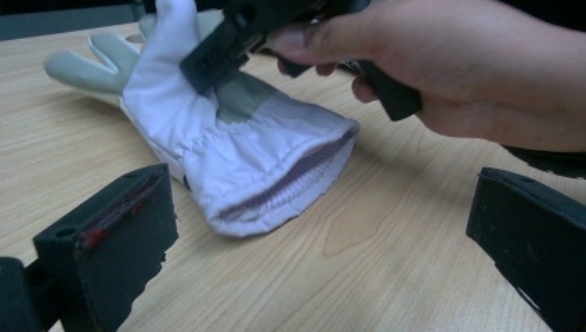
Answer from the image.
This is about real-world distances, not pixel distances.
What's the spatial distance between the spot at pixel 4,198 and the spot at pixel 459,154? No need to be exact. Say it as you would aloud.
thirty centimetres
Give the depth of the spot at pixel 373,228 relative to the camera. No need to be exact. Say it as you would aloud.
seventeen centimetres
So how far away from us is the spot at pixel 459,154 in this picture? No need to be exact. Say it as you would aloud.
twenty-four centimetres
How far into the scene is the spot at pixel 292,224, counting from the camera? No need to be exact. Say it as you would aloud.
seventeen centimetres
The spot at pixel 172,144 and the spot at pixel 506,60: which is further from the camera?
the spot at pixel 172,144
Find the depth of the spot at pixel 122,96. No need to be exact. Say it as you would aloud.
twenty centimetres
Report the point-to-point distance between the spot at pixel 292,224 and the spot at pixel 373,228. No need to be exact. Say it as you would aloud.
five centimetres
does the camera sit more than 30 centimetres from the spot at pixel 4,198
no
